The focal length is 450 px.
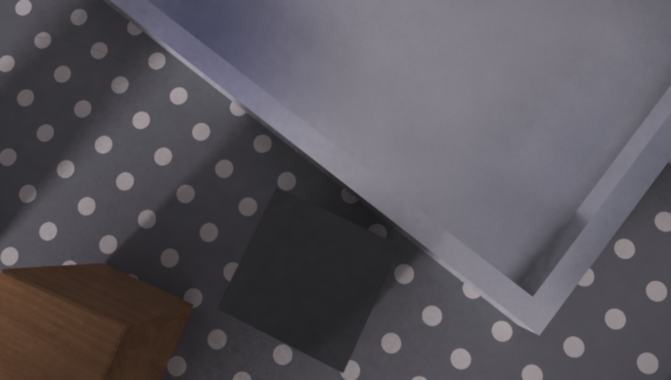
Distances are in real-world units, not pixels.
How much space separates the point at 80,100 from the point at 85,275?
7.1 cm

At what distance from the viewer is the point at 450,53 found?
0.526 ft

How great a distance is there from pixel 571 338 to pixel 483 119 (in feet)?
0.260

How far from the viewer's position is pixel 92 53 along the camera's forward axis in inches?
6.77

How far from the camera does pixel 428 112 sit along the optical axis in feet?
0.518

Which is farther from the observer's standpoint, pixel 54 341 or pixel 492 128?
pixel 492 128

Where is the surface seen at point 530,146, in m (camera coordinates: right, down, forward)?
(0.067, -0.015, 0.154)

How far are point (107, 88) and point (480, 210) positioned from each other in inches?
5.71

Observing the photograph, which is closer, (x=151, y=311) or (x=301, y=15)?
(x=151, y=311)

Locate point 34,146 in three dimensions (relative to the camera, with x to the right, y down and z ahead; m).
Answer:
(-0.114, -0.016, 0.169)

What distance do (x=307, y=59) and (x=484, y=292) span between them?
0.100 meters

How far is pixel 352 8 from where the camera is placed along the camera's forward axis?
16.5 cm

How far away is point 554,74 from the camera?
6.18 inches

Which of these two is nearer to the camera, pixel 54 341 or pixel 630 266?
pixel 54 341

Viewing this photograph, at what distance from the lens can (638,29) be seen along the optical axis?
157mm

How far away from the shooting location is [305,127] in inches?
5.67

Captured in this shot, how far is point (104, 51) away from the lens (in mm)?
172
